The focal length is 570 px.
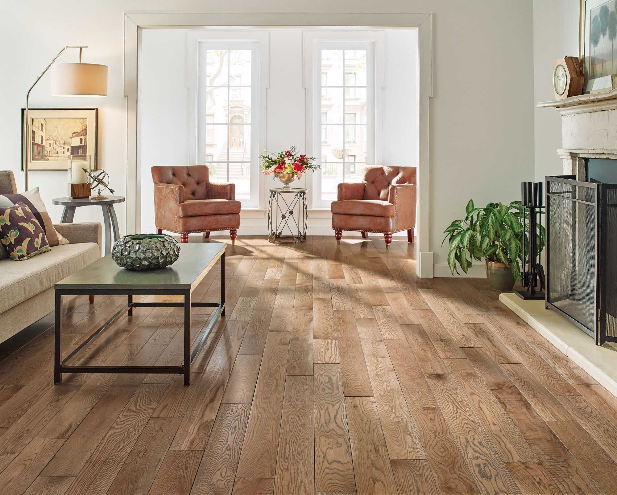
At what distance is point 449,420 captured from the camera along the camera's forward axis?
7.34 ft

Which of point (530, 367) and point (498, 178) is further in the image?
point (498, 178)

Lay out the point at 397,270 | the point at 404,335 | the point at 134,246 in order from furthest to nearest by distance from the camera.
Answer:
1. the point at 397,270
2. the point at 404,335
3. the point at 134,246

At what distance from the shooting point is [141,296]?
13.6 ft

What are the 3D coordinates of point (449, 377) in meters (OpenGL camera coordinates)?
(0.67, -0.62, -2.69)

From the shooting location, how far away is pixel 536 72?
476 cm

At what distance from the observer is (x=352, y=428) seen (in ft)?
7.14

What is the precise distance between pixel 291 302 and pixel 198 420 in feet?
6.36

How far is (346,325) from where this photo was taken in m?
3.56

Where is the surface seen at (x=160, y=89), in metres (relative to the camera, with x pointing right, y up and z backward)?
(-1.94, 2.07, -7.44)

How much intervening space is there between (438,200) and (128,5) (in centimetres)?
315

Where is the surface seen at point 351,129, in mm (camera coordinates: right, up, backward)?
(579, 1591, -7621)

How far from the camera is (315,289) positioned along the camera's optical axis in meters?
4.53

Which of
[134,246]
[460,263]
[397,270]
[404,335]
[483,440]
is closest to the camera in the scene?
[483,440]

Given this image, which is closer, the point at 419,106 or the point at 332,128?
the point at 419,106

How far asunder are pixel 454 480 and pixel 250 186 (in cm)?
618

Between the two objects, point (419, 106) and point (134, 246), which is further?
point (419, 106)

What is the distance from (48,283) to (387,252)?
12.6 feet

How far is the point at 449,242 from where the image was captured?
16.3 ft

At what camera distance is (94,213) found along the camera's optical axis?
17.0 feet

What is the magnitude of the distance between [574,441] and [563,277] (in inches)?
62.0

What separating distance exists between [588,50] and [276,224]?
184 inches

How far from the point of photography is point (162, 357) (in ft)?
9.71
